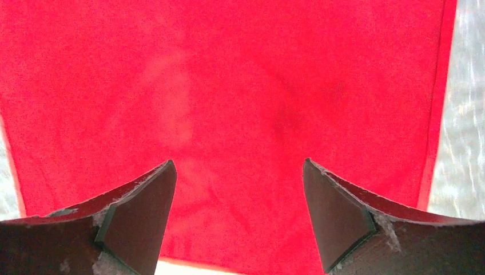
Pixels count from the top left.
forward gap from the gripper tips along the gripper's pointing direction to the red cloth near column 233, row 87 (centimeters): 10.3
